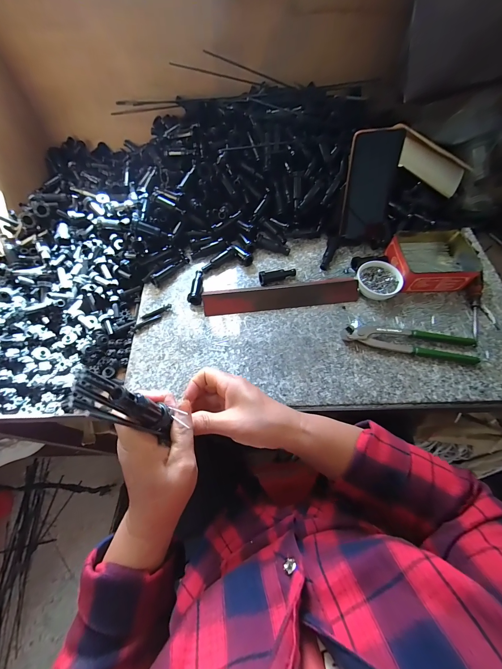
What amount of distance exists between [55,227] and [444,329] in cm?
70.6

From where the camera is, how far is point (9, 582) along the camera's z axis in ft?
2.935

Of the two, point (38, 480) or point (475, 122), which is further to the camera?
point (38, 480)

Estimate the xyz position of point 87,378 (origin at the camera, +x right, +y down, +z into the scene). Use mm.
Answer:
(-254, 69, 411)

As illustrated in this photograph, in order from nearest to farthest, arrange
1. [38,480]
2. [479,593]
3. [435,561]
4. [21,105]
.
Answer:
[479,593] < [435,561] < [21,105] < [38,480]

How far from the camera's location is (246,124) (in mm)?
526

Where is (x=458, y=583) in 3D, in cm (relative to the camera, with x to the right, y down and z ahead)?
(13.7, 16.5, 17.5)

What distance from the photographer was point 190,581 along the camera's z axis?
372mm

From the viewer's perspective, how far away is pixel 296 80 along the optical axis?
0.533 meters

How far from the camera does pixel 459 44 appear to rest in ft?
1.360

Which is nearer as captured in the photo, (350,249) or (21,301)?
(21,301)

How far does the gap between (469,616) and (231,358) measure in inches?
12.76

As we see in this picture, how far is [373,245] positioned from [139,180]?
472mm

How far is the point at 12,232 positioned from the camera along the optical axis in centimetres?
48.9

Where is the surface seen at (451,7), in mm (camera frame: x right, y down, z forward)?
(296, -485, 392)

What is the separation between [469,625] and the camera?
0.164 meters

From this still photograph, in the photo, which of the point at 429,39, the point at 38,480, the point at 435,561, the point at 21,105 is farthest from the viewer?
the point at 38,480

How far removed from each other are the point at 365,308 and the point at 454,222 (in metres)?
0.298

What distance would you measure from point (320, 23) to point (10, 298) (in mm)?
696

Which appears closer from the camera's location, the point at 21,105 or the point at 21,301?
the point at 21,301

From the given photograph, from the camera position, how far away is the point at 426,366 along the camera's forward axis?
1.317 feet

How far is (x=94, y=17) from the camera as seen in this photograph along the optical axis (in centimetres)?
46.7

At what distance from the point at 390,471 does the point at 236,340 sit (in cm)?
25.8
